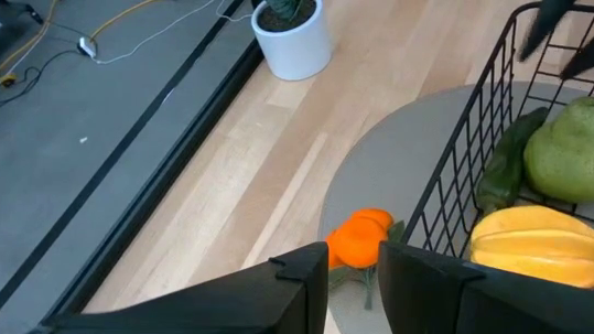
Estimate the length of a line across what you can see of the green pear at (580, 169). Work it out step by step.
True size ≈ 7.7 cm
Edge pixels: (559, 115), (593, 200)
Size in pixels = √((593 − 559)² + (200 − 115)²) = 92 px
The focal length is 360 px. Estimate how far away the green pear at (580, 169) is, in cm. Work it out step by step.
Depth = focal length × true size ÷ size in pixels = 360 × 7.7 ÷ 92 = 30.1 cm
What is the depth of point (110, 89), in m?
1.985
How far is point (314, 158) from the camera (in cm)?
42.3
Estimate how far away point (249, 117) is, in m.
0.479
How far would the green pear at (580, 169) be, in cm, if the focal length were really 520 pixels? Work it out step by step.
Depth = focal length × true size ÷ size in pixels = 520 × 7.7 ÷ 92 = 43.5 cm
